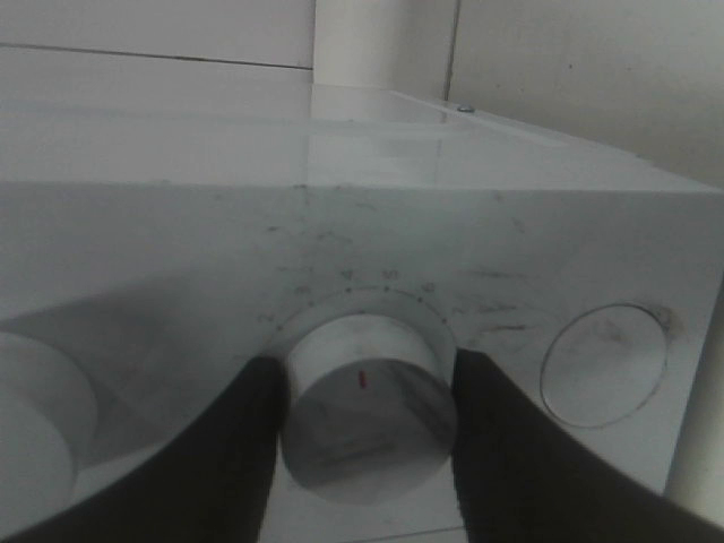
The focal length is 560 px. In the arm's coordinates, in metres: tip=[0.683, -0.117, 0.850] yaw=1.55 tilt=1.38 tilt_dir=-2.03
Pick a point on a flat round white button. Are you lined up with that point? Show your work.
Flat round white button: at (601, 365)
Spot straight below the gripper: (362, 397)
Error right in the picture ≈ -0.007 m, after correcting for the viewing angle (in raw pixels, the point is right of the landing spot)
Error up in the picture ≈ 0.005 m
Picture right, in the arm's axes = (cos(yaw), sin(yaw)) = (cos(1.55), sin(1.55)) = (0.021, 1.000)
Picture up, in the arm's axes = (-sin(yaw), cos(yaw)) = (-1.000, 0.021)
Move = error right * picture right + error up * picture up = -0.007 * (0.021, 1.000) + 0.005 * (-1.000, 0.021) = (-0.005, -0.007) m
New position = tip + move = (0.683, -0.117) + (-0.005, -0.007) = (0.678, -0.124) m
Length of the move = sqrt((-0.005)^2 + (-0.007)^2) = 0.009 m
Lined up (within 0.02 m)? 0.009 < 0.02, so yes
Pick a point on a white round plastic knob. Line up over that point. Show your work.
White round plastic knob: at (369, 434)
Spot straight below the gripper: (362, 397)
Error right in the picture ≈ 0.010 m
Error up in the picture ≈ -0.005 m
Picture right, in the arm's axes = (cos(yaw), sin(yaw)) = (cos(1.55), sin(1.55)) = (0.021, 1.000)
Picture up, in the arm's axes = (-sin(yaw), cos(yaw)) = (-1.000, 0.021)
Move = error right * picture right + error up * picture up = 0.010 * (0.021, 1.000) + (-0.005) * (-1.000, 0.021) = (0.005, 0.010) m
New position = tip + move = (0.683, -0.117) + (0.005, 0.010) = (0.688, -0.107) m
Length of the move = sqrt(0.005^2 + 0.010^2) = 0.011 m
Lined up before the move (within 0.02 m)? 0.011 < 0.02, so yes
